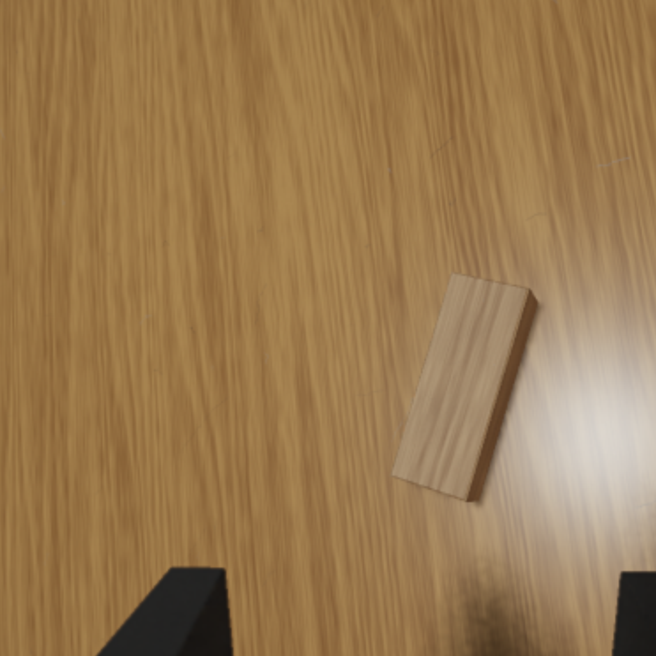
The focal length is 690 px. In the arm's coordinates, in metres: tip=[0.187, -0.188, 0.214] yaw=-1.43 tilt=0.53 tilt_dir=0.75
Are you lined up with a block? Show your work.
Block: at (465, 386)
Spot straight below the gripper: (553, 555)
Offset right in the image ≈ -0.027 m
Offset up in the image ≈ 0.060 m
Image right, in the arm's axes = (cos(yaw), sin(yaw)) = (cos(-1.43), sin(-1.43)) = (0.140, -0.990)
Image up, in the arm's axes = (-sin(yaw), cos(yaw)) = (0.990, 0.140)
Move = offset right × image right + offset up × image up = -0.027 × (0.140, -0.990) + 0.060 × (0.990, 0.140) = (0.056, 0.035) m
New position = tip + move = (0.187, -0.188) + (0.056, 0.035) = (0.243, -0.153) m
Distance to move = √(0.056² + 0.035²) = 0.066 m
Lined up (within 0.02 m)? 0.066 ≥ 0.02, so no
